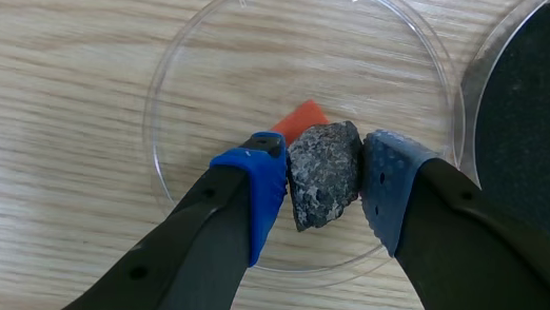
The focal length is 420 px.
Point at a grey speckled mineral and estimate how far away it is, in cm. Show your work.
Location: (325, 175)
Opposite edges: (289, 180), (360, 171)
Apparent size = √((360 - 289)² + (180 - 171)²) = 72 px
Real size ≈ 2.5 cm
Depth = focal length · real size / apparent size = 420 · 2.5 / 72 = 14.6 cm
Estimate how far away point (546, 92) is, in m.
0.131
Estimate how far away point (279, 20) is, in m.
0.121
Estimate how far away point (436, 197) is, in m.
0.101
